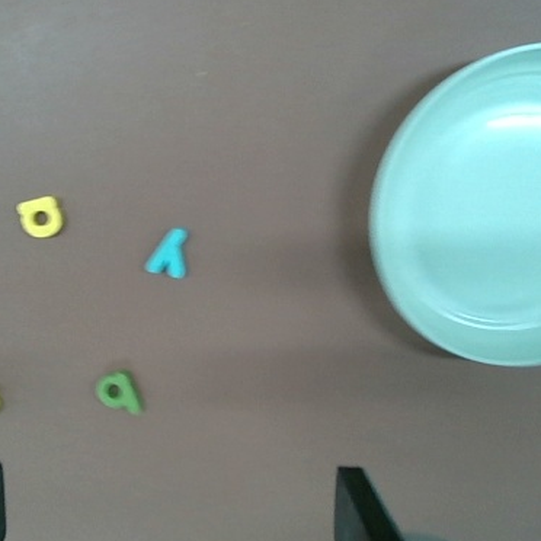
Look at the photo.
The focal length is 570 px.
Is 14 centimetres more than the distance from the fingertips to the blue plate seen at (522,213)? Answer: no
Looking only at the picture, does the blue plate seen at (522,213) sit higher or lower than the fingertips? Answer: higher
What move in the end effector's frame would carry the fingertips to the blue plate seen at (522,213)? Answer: right: 21.5 centimetres, up: 7.6 centimetres, forward: 20.7 centimetres
